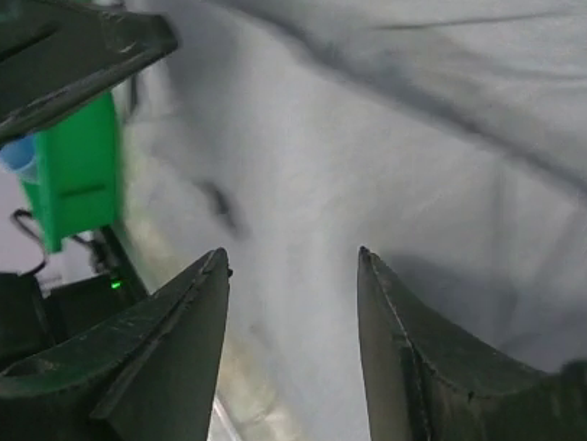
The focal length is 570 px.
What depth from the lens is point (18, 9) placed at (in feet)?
0.657

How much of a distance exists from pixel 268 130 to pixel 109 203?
290 millimetres

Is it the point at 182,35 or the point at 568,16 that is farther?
the point at 182,35

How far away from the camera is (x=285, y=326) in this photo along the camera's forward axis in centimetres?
28.9

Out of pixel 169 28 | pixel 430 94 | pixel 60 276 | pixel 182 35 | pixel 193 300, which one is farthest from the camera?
pixel 60 276

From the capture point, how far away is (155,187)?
16.06 inches

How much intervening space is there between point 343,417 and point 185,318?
179 millimetres

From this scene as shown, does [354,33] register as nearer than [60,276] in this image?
Yes

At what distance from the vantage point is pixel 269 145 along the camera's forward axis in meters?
0.258

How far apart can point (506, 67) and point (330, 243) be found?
0.372ft

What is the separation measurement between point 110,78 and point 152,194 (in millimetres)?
214

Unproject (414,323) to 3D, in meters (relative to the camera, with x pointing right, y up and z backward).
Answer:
(0.020, -0.017, -0.094)

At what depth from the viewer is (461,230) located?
0.556 ft

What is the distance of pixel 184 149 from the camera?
0.345 meters

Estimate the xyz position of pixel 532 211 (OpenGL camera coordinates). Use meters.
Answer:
(0.063, 0.002, -0.147)

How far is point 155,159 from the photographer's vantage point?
0.394m

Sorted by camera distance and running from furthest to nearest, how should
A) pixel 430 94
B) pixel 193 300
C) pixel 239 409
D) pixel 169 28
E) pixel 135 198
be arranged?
pixel 135 198, pixel 239 409, pixel 169 28, pixel 430 94, pixel 193 300

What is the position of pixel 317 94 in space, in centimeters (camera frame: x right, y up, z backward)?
(0.9, 4.9, -21.7)

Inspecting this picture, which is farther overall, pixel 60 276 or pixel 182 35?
pixel 60 276

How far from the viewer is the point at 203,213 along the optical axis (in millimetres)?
345

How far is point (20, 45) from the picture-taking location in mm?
203

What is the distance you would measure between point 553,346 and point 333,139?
10.6 centimetres

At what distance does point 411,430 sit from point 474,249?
0.107 meters
